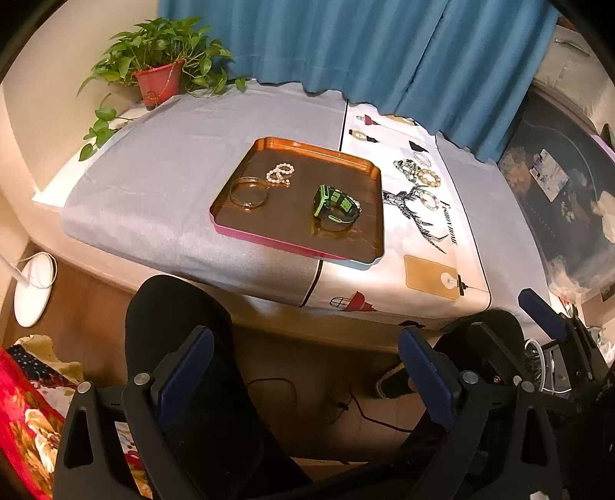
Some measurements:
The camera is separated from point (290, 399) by 65.1 centimetres.
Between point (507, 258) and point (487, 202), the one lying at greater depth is point (487, 202).
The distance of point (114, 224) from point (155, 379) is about 35.8 centimetres.
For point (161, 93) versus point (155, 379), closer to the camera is point (155, 379).
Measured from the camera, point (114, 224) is 29.0 centimetres away.
